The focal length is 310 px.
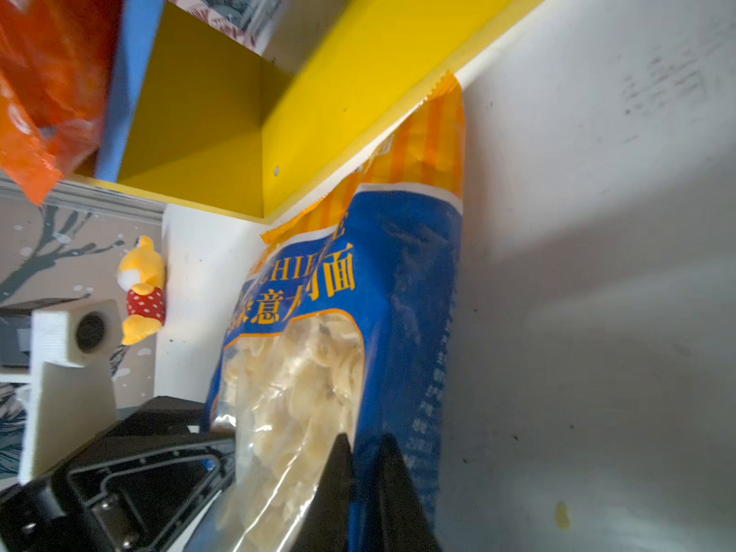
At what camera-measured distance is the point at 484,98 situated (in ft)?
0.522

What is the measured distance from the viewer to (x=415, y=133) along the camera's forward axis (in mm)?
137

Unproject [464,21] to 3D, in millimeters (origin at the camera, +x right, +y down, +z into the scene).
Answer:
(50, -124, 159)

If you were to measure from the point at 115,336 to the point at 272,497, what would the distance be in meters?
0.143

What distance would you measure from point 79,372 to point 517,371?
0.233 metres

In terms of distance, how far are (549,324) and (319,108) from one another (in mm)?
227

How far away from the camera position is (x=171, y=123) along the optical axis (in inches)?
10.86

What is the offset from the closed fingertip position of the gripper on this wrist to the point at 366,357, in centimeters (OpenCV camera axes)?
(0.1, -2.5, 0.2)

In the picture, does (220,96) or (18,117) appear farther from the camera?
(220,96)

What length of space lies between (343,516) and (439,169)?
4.53 inches

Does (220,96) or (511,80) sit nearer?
(511,80)

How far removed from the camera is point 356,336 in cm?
11.1

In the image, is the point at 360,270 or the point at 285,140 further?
the point at 285,140

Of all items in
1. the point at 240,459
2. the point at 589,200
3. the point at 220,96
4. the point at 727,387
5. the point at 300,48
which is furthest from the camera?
the point at 220,96

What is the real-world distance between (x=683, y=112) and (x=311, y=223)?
6.13 inches

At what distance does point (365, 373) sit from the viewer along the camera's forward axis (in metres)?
0.095

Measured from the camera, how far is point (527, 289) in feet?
0.445

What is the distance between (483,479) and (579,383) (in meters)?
0.061

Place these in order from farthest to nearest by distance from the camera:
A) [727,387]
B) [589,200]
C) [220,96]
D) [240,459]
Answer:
1. [220,96]
2. [240,459]
3. [589,200]
4. [727,387]

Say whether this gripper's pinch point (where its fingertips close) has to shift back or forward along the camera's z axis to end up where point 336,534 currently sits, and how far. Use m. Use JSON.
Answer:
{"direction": "back", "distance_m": 0.034}

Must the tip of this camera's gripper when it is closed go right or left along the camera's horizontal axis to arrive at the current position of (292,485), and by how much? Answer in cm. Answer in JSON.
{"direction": "left", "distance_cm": 2.8}

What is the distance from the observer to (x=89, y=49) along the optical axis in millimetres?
152

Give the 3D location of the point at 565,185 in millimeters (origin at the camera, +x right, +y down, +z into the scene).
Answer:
(81, -35, 128)

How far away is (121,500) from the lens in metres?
0.160

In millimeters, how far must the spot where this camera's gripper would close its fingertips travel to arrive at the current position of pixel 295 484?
49

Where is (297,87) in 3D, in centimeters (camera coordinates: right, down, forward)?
(-6.6, -16.7, 28.9)

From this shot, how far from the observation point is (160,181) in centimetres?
26.0
